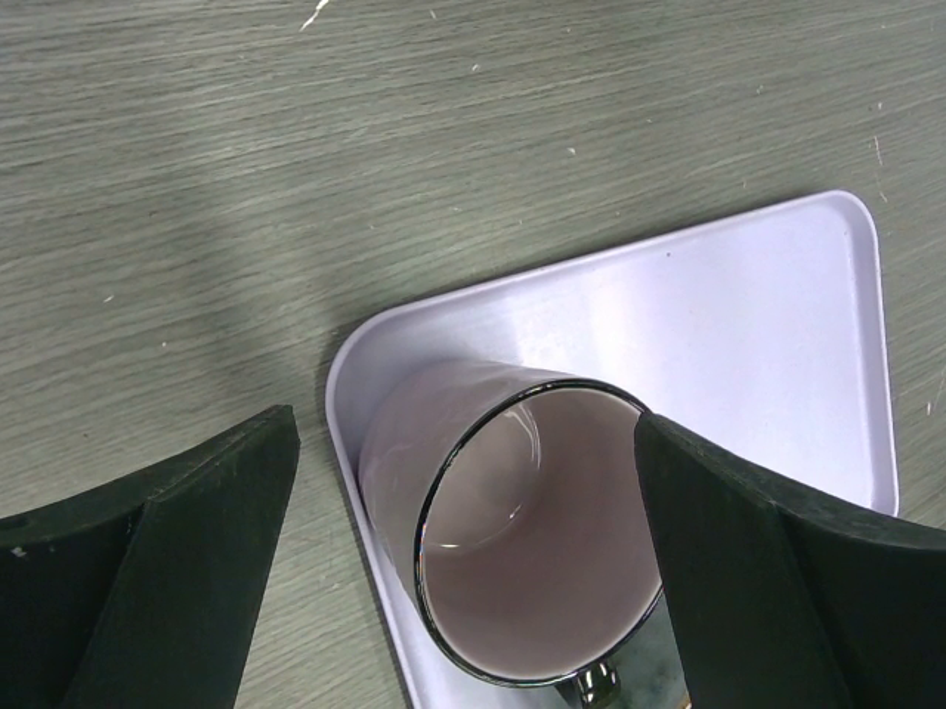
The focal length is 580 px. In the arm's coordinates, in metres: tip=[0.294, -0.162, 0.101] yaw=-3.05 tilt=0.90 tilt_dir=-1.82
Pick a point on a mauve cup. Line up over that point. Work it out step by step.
Mauve cup: pixel (497, 471)
Where the gripper would land: (453, 418)
Error right in the image ≈ 0.047 m
Error up in the image ≈ -0.035 m
Image right, in the arm's axes = (cos(yaw), sin(yaw)) = (cos(-3.05), sin(-3.05)) = (-0.996, -0.091)
Image up, in the arm's axes = (-sin(yaw), cos(yaw)) = (0.091, -0.996)
Move = error right * image right + error up * image up = 0.047 * (-0.996, -0.091) + (-0.035) * (0.091, -0.996) = (-0.050, 0.031) m
New position = tip + move = (0.294, -0.162) + (-0.050, 0.031) = (0.244, -0.131) m
Distance to move = sqrt((-0.050)^2 + 0.031^2) = 0.059 m
Lined up already (within 0.02 m)? 0.059 >= 0.02, so no
